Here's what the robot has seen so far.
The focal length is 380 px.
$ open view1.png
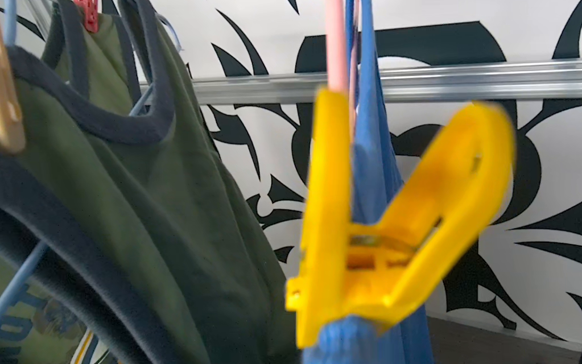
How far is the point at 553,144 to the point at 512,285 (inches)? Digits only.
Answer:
9.5
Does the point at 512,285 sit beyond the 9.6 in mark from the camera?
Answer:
yep
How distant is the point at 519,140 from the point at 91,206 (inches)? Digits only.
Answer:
17.8
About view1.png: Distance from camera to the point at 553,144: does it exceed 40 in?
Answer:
nope
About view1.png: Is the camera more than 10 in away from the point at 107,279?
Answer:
nope
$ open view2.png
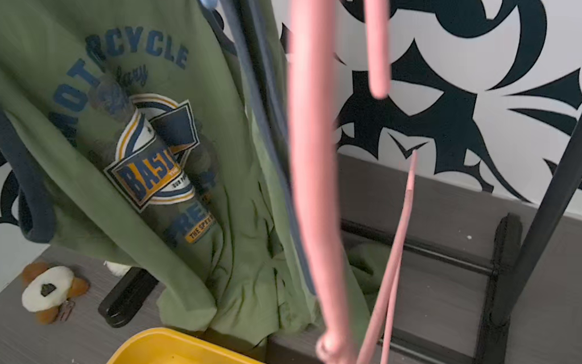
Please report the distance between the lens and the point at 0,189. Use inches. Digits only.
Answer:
30.8
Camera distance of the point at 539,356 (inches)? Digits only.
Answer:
18.4
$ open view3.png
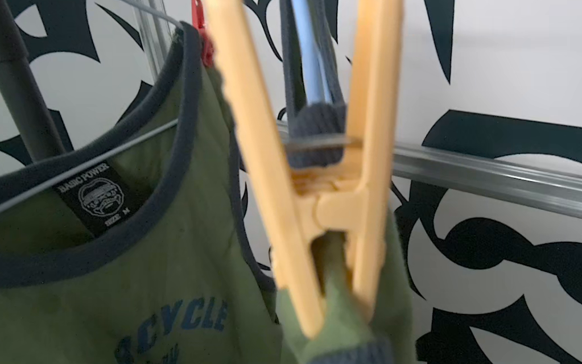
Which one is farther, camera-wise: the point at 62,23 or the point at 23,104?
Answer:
point at 62,23
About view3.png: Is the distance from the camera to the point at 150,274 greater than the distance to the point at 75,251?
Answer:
yep
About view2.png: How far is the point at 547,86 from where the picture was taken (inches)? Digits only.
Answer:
20.6
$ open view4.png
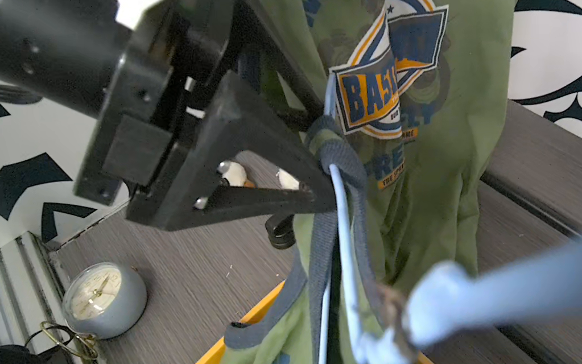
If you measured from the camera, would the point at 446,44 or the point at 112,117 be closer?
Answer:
point at 112,117
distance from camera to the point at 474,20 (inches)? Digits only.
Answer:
14.7
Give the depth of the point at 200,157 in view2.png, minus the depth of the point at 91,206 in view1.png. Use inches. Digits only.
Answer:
15.7
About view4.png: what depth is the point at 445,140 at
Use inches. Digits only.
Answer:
17.7
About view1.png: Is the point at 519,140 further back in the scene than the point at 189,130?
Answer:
yep
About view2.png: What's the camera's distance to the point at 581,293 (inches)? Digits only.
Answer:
20.0
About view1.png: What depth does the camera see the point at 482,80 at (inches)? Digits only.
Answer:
16.0
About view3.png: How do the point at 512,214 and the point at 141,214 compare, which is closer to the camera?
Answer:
point at 141,214
